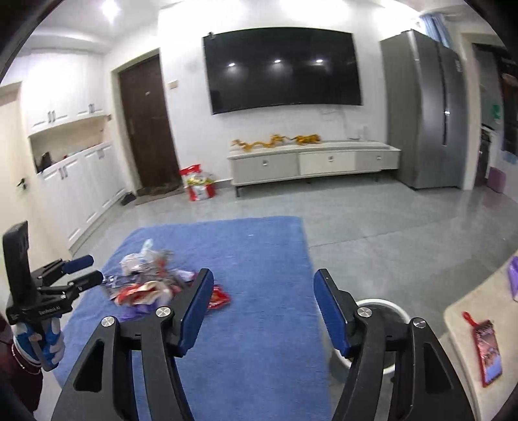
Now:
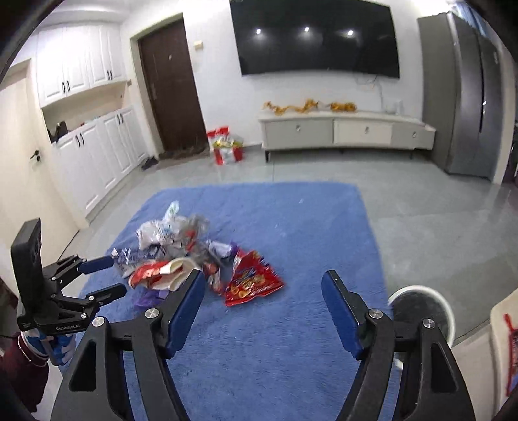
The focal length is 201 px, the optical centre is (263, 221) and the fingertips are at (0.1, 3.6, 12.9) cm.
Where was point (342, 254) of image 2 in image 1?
[281, 277]
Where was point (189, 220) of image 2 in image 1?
[160, 253]
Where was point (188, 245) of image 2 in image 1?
[159, 272]
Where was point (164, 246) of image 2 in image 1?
[142, 274]
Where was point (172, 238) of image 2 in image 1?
[147, 267]
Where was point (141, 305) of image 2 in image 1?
[127, 318]
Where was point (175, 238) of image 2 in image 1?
[150, 267]
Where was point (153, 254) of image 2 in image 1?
[134, 279]
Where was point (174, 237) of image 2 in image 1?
[149, 266]
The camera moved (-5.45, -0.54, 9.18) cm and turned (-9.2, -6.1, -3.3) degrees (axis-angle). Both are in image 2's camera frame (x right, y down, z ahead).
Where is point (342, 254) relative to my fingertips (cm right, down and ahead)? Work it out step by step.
Match in image 1: (281, 277)
Lens distortion: too large to triangulate
Depth by eye ≈ 29.7 cm
Right of the camera ≈ 12.5 cm
Down from the camera ≈ 5.2 cm
Offset = (right, down, depth) − fingertips = (12.5, 5.2, 29.7) − (0.1, 3.6, 12.9) = (12.4, 1.6, 16.8) cm
Between the fingers? no
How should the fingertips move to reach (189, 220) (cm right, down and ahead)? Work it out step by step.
Match in image 1: (160, 253)
Lens distortion: too large to triangulate
Depth by eye ≈ 29.8 cm
Right of the camera ≈ -11.5 cm
Down from the camera ≈ -0.2 cm
Offset = (right, down, depth) − fingertips = (-11.5, -0.2, 29.8) − (0.1, 3.6, 12.9) = (-11.6, -3.8, 16.9) cm
Between the fingers? no
